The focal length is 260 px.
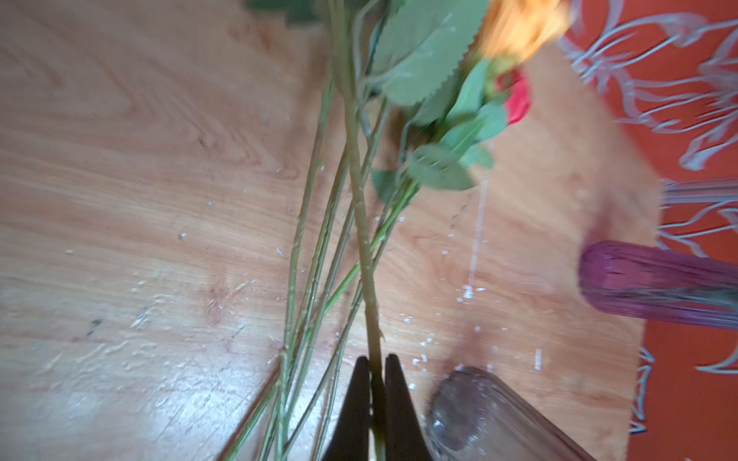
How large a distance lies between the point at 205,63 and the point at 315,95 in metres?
0.07

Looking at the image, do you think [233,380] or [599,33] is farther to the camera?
[599,33]

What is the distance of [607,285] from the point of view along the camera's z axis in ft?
1.22

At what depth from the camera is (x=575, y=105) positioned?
40.4cm

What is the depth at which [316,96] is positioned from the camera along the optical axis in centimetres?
20.8

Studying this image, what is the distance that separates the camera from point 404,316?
253 mm

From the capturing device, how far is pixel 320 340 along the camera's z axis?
0.696 ft

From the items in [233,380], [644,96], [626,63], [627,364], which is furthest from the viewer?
[627,364]

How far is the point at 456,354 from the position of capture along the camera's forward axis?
28.7 cm

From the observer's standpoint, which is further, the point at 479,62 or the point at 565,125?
the point at 565,125

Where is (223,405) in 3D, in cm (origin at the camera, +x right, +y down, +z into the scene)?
(-10.6, 11.9, 17.9)

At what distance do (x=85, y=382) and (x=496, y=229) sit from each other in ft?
1.19

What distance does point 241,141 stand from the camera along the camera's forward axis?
0.18m

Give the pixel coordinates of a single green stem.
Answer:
[360, 223]

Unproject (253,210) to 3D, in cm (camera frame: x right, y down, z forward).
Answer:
(-8.8, -0.8, 18.7)

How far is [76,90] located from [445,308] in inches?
12.52

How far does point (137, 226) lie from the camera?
0.16 metres

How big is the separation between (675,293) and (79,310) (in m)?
0.57
